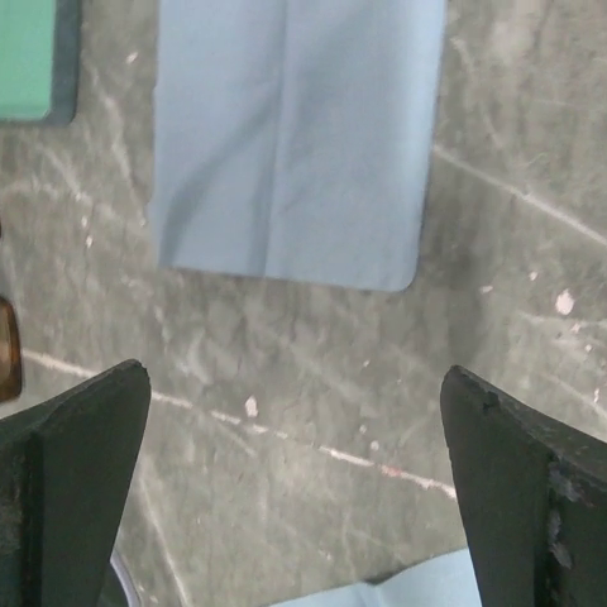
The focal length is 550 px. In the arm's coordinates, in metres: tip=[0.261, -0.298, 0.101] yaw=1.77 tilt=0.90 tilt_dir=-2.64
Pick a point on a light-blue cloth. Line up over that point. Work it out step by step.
Light-blue cloth: pixel (299, 79)
Going straight down, the gripper lands at: (374, 341)
Error right in the image ~ -0.034 m
Error up in the image ~ 0.112 m
Image right, in the arm's axes = (cos(yaw), sin(yaw)) = (cos(1.77), sin(1.77)) = (-0.198, 0.980)
Image up, in the arm's axes = (-sin(yaw), cos(yaw)) = (-0.980, -0.198)
Move = error right * image right + error up * image up = -0.034 * (-0.198, 0.980) + 0.112 * (-0.980, -0.198) = (-0.103, -0.055) m
Target = tip + move = (0.261, -0.298) + (-0.103, -0.055) = (0.158, -0.353) m
Length of the move = sqrt((-0.103)**2 + (-0.055)**2) = 0.117 m
Lined up before moving (within 0.02 m)? 0.117 >= 0.02, so no
